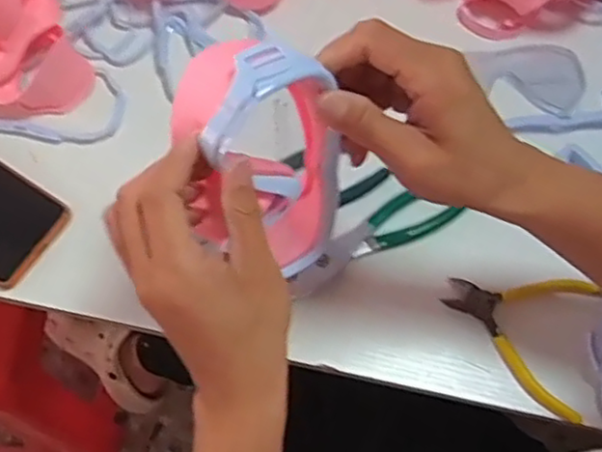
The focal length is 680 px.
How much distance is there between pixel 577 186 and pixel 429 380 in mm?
192

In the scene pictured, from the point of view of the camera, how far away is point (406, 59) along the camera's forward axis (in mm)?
329

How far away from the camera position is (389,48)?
0.329 meters

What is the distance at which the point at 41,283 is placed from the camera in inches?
19.92

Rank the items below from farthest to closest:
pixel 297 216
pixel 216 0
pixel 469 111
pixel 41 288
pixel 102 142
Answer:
pixel 216 0 → pixel 102 142 → pixel 41 288 → pixel 297 216 → pixel 469 111

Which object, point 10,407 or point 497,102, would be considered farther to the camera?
point 10,407

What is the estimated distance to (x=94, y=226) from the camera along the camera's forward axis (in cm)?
52.7

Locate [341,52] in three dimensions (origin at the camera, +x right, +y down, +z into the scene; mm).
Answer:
(20, -85, 336)

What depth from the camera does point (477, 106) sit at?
336 millimetres

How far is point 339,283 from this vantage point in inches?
20.71

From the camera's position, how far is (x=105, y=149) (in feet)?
1.814

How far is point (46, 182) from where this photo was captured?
0.534 m

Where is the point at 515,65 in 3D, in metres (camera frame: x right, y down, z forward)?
(0.188, -0.141, 0.608)

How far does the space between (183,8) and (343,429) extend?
0.406m

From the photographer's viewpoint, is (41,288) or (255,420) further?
(41,288)

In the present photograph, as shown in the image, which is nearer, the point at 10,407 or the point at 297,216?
the point at 297,216

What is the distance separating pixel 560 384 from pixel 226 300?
1.011ft

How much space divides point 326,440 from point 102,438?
560mm

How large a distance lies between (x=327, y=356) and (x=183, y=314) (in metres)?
0.216

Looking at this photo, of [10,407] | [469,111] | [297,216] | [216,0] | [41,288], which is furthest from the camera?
[10,407]

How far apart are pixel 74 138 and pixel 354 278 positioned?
254mm

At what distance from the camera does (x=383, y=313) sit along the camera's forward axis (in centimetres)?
52.3

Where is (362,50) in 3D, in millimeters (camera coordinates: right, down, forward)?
(29, -84, 331)
